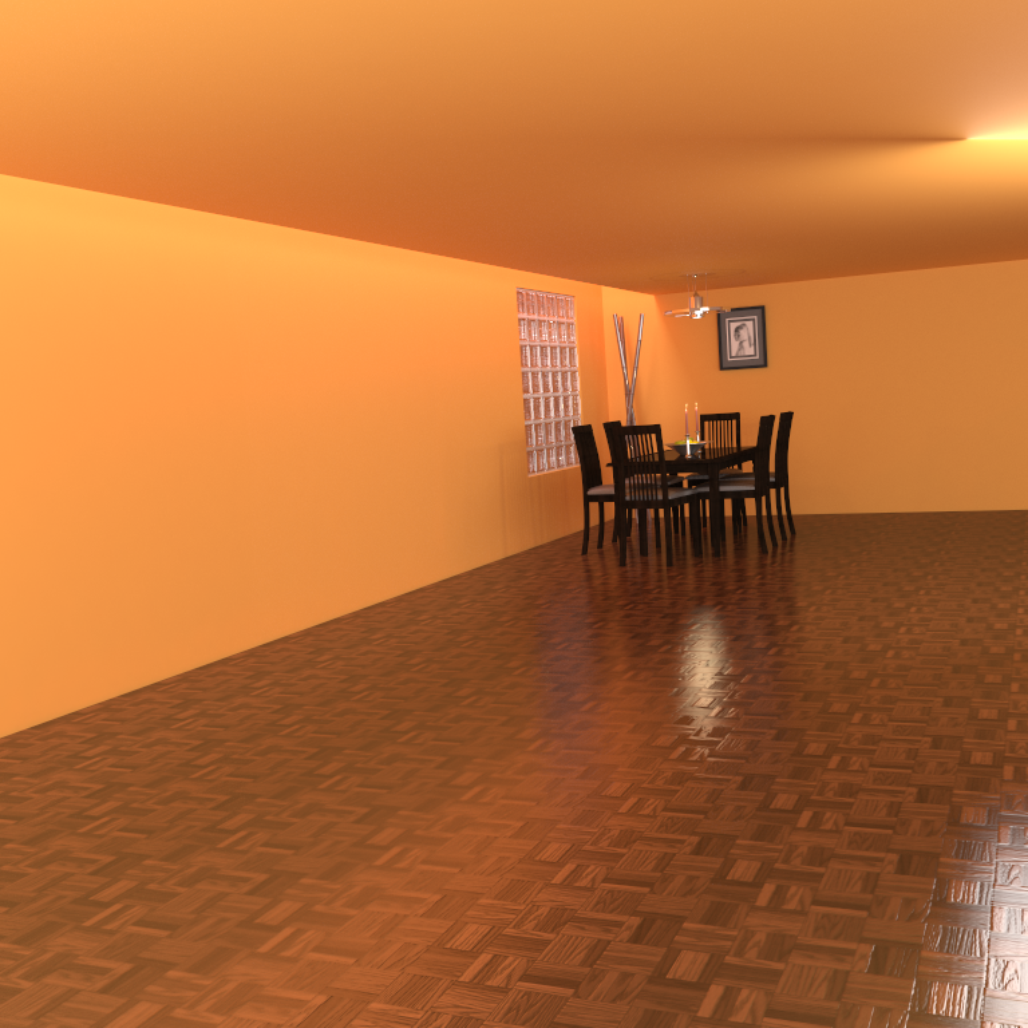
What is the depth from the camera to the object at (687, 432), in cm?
716.9
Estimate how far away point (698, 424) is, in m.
7.676
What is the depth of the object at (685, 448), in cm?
745.3
